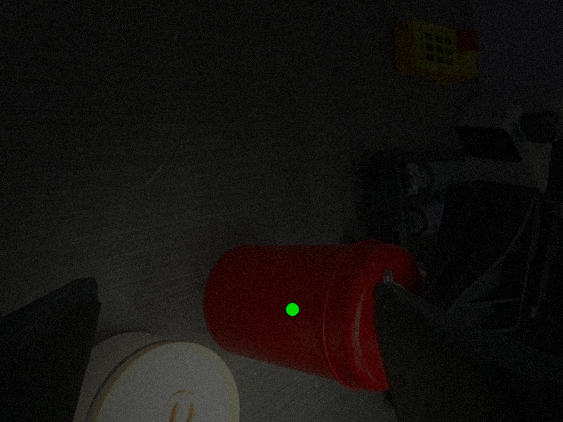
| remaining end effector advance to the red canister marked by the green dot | 9.3 centimetres |
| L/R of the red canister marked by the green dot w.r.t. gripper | right |
